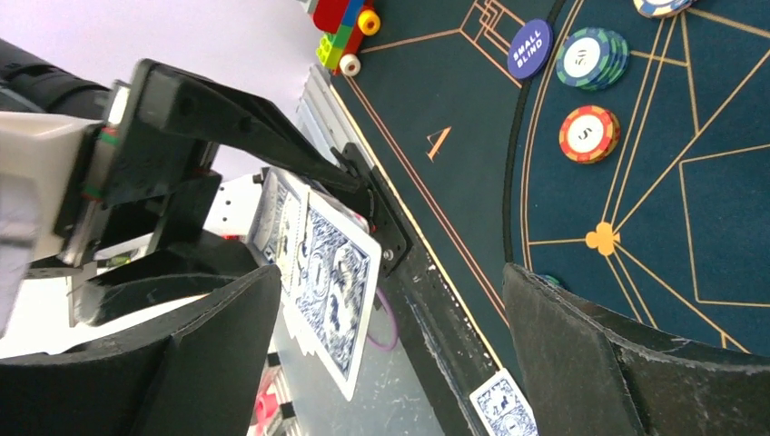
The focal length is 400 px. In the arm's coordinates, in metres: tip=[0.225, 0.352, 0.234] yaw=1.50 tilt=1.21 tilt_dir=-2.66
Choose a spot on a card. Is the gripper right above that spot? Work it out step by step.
Card: at (498, 400)
Where the gripper would land: (387, 293)
Gap right in the image ≈ -0.129 m, after correcting for the viewing angle (in raw pixels, the point is right of the landing spot)
Gap up in the image ≈ -0.116 m
Image right, in the arm's axes = (cos(yaw), sin(yaw)) = (cos(1.50), sin(1.50)) = (0.071, 0.997)
Image up, in the arm's axes = (-sin(yaw), cos(yaw)) = (-0.997, 0.071)
Move = gap right * image right + gap up * image up = -0.129 * (0.071, 0.997) + (-0.116) * (-0.997, 0.071) = (0.106, -0.137) m
Target = tip + move = (0.225, 0.352) + (0.106, -0.137) = (0.331, 0.215) m
Distance to move = sqrt(0.106^2 + (-0.137)^2) = 0.173 m
Lined up (within 0.02 m)? 0.173 >= 0.02, so no
